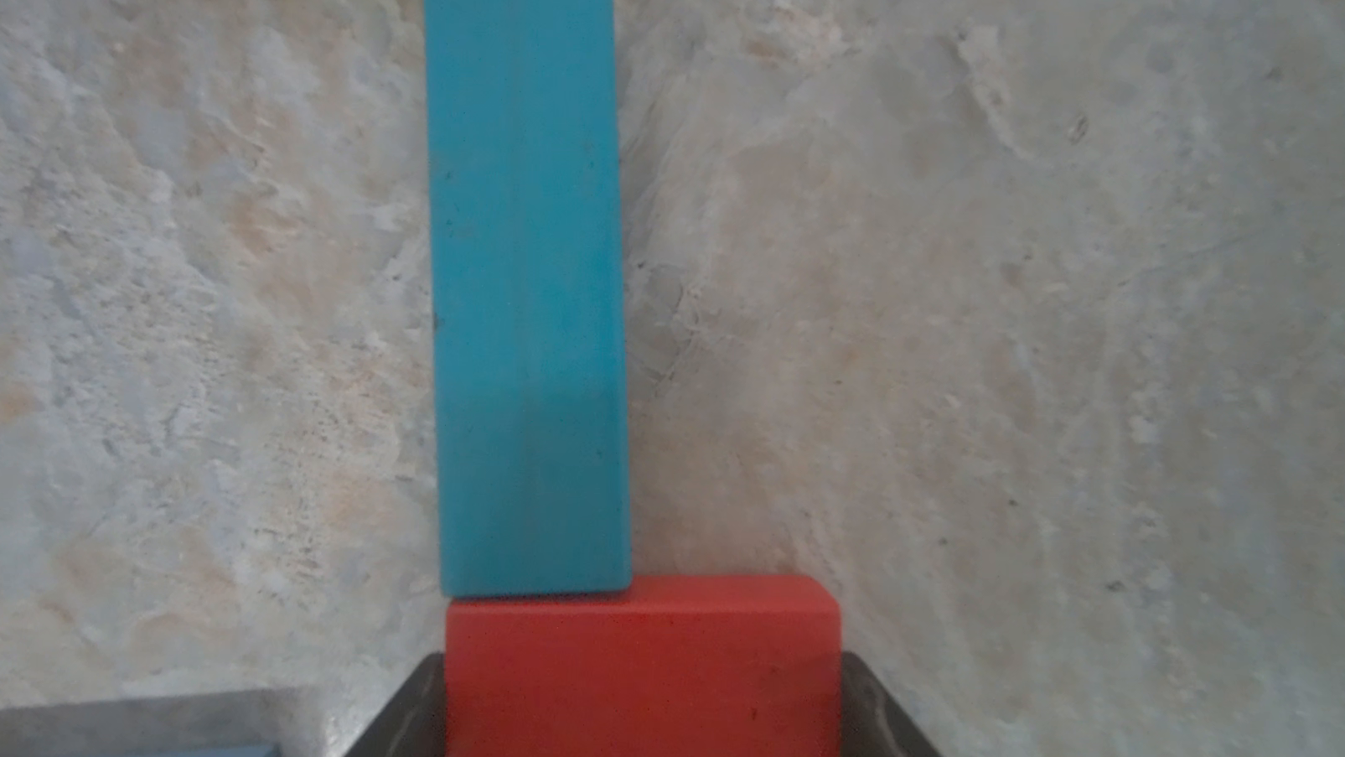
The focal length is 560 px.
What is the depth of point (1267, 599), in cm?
10.3
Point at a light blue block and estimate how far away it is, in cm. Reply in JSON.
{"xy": [535, 522], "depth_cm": 8.6}
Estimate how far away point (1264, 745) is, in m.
0.103
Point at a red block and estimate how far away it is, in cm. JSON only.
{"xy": [652, 700], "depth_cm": 8.4}
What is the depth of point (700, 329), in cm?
10.2
